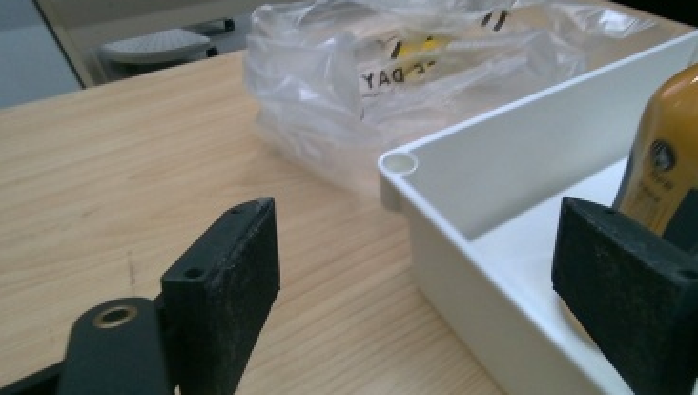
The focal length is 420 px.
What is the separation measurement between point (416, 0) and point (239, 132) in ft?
0.65

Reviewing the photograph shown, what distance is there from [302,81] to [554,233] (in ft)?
0.62

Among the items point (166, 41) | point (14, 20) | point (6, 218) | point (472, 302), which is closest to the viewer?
point (472, 302)

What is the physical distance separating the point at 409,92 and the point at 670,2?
1270 millimetres

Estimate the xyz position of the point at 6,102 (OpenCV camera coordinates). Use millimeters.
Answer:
(-985, -275, 1247)

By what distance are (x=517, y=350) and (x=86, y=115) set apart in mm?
424

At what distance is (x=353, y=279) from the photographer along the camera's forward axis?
0.805 feet

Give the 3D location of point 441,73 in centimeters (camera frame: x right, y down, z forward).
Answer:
(5.3, -7.1, 23.6)

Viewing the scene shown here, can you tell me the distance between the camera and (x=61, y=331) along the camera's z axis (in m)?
0.23

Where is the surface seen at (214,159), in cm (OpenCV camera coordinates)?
(-10.8, -3.1, 34.2)

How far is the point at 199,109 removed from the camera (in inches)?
15.79

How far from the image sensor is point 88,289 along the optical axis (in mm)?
255

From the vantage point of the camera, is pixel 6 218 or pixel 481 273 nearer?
pixel 481 273

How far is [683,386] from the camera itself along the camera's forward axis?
0.07 metres

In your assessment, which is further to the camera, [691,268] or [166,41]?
[166,41]

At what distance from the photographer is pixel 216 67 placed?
1.532 ft

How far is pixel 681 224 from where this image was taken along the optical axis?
137 millimetres

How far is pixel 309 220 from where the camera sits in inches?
11.19

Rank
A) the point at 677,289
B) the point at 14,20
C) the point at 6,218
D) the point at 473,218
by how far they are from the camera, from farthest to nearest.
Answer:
the point at 14,20
the point at 6,218
the point at 473,218
the point at 677,289

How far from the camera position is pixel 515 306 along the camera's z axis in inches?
5.58

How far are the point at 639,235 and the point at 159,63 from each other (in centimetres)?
207.3

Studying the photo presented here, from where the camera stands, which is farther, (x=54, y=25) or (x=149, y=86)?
(x=54, y=25)

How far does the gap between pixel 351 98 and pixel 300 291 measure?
0.14 metres
